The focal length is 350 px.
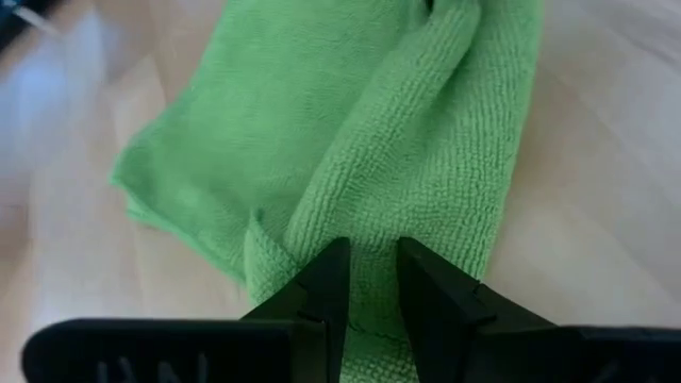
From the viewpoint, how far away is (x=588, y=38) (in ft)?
0.40

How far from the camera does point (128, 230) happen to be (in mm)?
200

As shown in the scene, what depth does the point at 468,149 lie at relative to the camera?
0.339 feet

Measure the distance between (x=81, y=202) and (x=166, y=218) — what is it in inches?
4.18

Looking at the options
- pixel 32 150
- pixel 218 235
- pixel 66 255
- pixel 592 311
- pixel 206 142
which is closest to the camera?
pixel 592 311

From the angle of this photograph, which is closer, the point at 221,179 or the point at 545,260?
the point at 545,260

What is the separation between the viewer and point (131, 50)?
26.3cm

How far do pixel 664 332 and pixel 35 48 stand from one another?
0.50 meters

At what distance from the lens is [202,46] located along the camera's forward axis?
0.727 feet

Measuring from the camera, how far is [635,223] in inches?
3.95

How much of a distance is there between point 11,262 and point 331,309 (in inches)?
11.88

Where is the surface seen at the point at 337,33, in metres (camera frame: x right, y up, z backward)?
(-0.003, 0.076, -0.161)

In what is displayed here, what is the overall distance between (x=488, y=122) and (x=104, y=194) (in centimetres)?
23.1

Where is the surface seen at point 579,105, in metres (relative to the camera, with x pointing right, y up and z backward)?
(0.080, 0.030, -0.116)

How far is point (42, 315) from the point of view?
21.2cm

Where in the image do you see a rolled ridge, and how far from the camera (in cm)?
(367, 138), 10.2 cm

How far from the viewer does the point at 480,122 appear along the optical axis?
0.342ft

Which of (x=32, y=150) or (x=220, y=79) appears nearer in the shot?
(x=220, y=79)
